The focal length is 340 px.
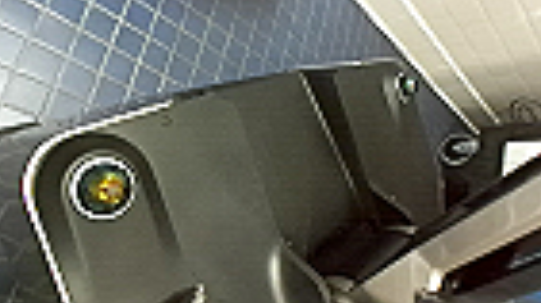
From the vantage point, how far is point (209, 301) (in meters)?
0.330

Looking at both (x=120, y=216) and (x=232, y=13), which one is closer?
(x=120, y=216)

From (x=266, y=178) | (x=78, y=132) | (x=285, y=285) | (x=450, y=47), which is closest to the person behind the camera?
(x=78, y=132)

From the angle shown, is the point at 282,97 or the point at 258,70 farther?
the point at 258,70

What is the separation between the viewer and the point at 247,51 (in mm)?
755

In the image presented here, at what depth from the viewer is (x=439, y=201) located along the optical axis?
684 mm

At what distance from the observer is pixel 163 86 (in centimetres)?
62.0

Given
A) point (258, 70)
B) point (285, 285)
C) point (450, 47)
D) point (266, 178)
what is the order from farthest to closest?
point (450, 47)
point (258, 70)
point (266, 178)
point (285, 285)

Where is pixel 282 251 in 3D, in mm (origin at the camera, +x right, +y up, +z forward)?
(13, -115, 390)

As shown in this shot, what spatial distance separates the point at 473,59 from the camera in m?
1.209

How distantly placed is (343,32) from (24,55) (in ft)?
2.550

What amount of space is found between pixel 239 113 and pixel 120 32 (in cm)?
28.9

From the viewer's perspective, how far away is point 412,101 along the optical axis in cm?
65.3

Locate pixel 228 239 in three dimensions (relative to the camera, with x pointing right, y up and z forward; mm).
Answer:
(-45, -94, 358)

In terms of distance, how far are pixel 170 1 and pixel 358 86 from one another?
1.250ft

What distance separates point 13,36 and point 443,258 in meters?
0.610

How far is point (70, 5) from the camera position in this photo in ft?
1.741

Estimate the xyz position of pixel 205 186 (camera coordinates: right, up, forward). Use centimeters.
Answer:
(-6.9, -3.6, 35.4)

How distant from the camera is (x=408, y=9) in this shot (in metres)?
1.070

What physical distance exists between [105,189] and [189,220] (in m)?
0.089

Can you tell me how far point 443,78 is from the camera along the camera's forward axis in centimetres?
133.9

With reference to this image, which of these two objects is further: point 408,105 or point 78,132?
point 408,105

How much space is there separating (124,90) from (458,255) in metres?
0.530
